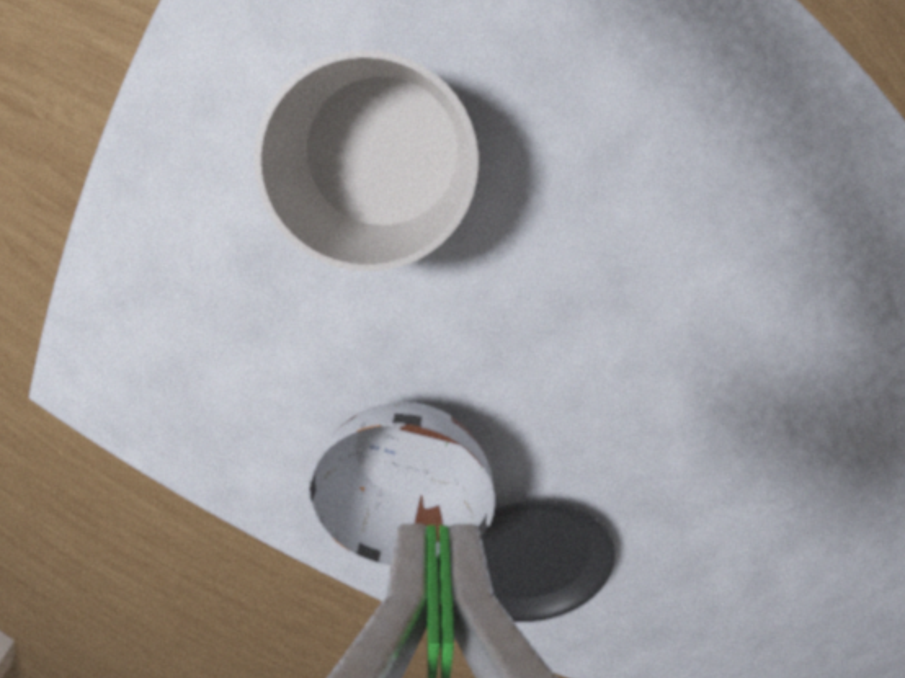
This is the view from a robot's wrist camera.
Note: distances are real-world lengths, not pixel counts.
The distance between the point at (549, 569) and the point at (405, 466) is 207 millimeters.
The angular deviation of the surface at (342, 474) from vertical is 32°.
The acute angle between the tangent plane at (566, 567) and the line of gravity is 90°.
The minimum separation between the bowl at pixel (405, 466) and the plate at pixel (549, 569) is 25 millimeters.
